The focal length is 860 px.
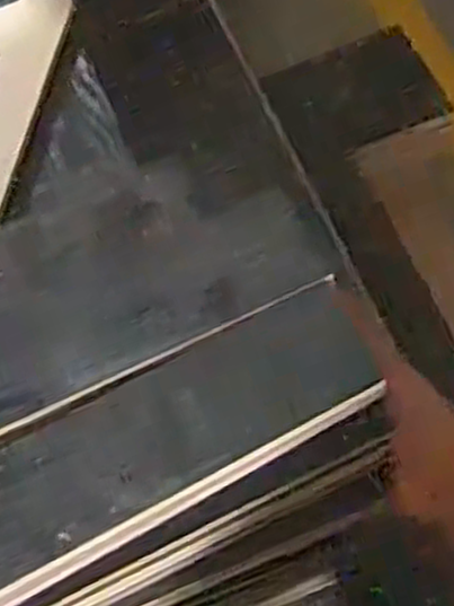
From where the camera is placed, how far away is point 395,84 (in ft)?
4.026

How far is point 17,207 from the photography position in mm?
830

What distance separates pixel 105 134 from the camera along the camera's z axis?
0.883 m

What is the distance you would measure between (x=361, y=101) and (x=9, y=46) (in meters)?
0.522

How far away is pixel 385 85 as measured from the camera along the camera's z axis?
1223 millimetres

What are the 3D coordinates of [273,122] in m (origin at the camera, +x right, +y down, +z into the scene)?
(0.053, -0.214, 1.032)

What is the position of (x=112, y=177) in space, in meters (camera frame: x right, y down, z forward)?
(-0.118, -0.128, 0.877)

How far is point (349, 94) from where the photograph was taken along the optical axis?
120.5 cm

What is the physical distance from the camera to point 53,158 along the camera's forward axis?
0.857 metres

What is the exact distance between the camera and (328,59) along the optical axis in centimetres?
118.6

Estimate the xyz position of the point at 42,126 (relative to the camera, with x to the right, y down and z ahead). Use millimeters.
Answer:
(-188, -178, 864)

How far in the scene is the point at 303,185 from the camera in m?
1.027

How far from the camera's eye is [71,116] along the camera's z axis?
87.4 centimetres
